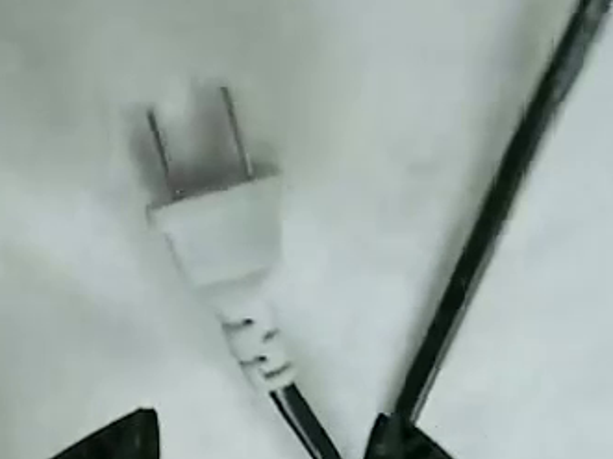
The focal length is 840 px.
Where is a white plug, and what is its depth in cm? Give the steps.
Position in the image: (221, 228)
Edges: (170, 246), (281, 236)
Apparent span = sqrt((281 - 170)**2 + (246 - 236)**2) = 111 px
Physical span ~ 2.0 cm
Depth = focal length * physical span / apparent span = 840 * 2.0 / 111 = 15.1 cm
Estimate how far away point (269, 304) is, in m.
0.160
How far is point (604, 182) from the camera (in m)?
0.149
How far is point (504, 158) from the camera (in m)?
0.145
